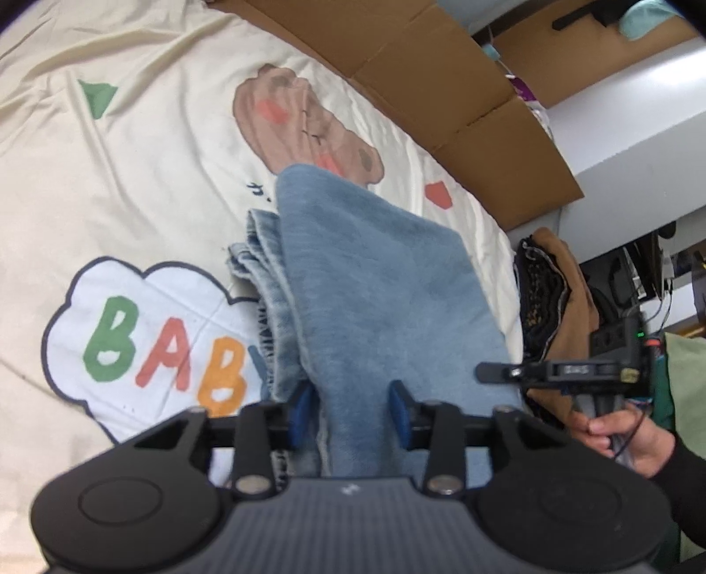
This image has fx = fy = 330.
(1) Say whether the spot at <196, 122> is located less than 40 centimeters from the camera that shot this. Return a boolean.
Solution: true
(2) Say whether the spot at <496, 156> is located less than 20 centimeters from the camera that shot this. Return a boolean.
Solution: false
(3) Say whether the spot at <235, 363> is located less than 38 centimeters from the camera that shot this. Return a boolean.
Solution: true
